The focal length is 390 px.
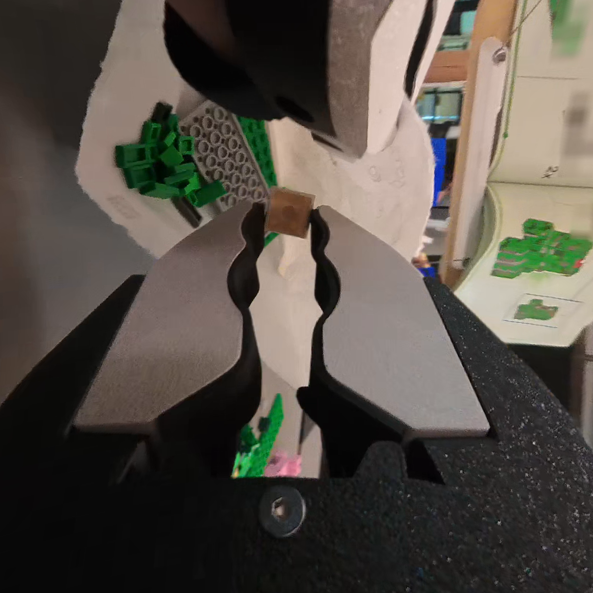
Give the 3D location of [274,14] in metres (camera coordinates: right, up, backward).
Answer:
(-0.003, 0.035, -0.044)

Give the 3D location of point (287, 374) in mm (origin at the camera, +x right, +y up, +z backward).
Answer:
(-4, -28, -156)

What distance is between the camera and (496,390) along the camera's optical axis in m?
0.073

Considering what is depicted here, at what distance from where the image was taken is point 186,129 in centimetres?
15.5

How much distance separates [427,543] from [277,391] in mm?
349

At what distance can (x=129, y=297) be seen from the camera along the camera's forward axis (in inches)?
3.41

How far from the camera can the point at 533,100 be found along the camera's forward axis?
32.6 cm

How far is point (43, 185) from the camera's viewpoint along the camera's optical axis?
0.376 feet

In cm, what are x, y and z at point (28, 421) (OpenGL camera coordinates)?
(-4.3, -1.9, -6.5)

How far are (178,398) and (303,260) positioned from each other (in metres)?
0.126

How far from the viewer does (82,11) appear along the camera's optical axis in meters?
0.114

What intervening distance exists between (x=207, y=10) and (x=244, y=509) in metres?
0.068

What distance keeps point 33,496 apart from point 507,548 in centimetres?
6.1

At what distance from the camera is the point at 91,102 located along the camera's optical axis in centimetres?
11.3

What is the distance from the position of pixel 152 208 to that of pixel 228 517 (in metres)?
0.120

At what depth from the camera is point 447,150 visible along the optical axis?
2177 mm

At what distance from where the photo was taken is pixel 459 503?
5.6 centimetres
